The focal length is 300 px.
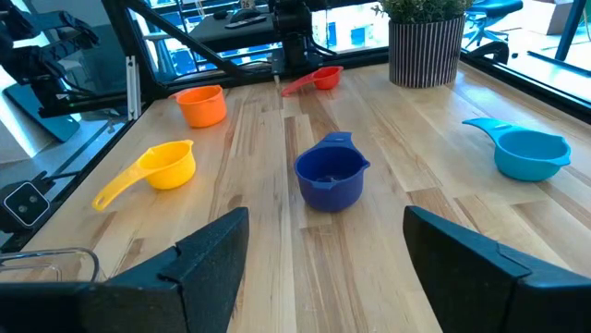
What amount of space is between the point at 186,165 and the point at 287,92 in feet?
0.986

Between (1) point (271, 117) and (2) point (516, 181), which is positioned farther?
(1) point (271, 117)

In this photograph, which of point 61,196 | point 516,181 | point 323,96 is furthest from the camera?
point 323,96

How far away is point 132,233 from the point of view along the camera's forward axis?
34.4cm

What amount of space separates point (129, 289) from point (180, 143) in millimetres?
415

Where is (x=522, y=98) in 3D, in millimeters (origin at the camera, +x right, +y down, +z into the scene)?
(360, -113, 483)

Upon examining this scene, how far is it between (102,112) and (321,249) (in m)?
0.703

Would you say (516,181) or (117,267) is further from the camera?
(516,181)

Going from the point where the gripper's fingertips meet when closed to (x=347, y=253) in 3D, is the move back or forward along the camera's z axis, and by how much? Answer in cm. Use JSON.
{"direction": "forward", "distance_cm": 17.2}

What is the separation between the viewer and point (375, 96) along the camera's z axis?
0.570 m

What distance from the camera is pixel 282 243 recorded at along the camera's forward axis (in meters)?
0.302

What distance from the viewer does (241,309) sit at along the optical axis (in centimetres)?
24.9

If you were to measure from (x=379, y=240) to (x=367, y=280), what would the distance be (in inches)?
1.82

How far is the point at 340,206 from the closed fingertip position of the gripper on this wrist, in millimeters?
210

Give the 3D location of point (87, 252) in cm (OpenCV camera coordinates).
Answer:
(-23.7, 9.4, 32.7)

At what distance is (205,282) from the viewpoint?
6.9 cm

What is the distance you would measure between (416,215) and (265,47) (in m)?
1.100

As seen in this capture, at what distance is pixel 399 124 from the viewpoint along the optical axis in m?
0.470

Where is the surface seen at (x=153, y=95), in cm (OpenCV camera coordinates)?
(-36.3, -17.7, 73.1)

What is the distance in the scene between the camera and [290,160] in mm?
426

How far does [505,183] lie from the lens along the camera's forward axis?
32.9 centimetres

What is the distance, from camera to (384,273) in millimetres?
258

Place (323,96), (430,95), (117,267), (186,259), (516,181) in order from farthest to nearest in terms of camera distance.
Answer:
(323,96) → (430,95) → (516,181) → (117,267) → (186,259)

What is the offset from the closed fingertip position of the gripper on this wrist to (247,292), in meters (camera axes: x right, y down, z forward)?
(-0.058, 0.091, 0.152)

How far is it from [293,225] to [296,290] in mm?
79

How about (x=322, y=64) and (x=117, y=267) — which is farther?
(x=322, y=64)

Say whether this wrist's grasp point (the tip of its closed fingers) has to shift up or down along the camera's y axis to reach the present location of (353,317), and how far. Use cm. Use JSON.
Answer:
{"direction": "down", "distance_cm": 9.7}
